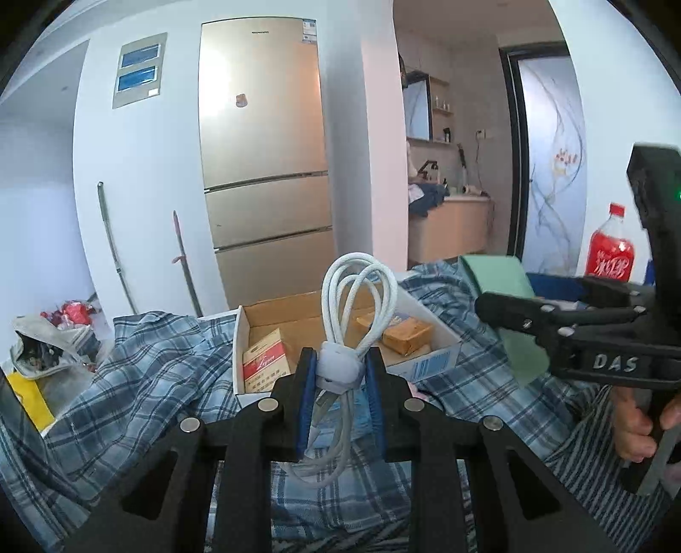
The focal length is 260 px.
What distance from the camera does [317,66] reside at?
83.3 cm

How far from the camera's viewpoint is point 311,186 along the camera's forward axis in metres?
1.04

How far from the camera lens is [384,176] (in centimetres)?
124.4

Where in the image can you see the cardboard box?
(426, 366)

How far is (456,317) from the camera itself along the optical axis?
1.196ft

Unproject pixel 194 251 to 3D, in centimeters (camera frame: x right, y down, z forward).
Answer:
(-85.7, -20.8, 136.3)

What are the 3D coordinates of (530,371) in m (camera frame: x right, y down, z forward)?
(0.116, 0.051, 0.123)

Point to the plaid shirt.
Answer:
(128, 383)

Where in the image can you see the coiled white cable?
[356,298]

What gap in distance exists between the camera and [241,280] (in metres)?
1.05

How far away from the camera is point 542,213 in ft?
4.76

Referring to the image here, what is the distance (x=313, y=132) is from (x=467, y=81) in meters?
1.73

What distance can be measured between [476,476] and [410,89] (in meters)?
2.30

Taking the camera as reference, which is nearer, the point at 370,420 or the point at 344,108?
the point at 370,420

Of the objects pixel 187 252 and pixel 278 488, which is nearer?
pixel 278 488

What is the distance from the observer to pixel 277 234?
41.24 inches

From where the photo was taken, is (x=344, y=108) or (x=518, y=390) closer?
(x=518, y=390)

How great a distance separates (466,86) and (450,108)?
0.30 metres

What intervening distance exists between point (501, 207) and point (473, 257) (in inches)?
80.17

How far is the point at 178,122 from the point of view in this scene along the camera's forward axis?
104.4cm
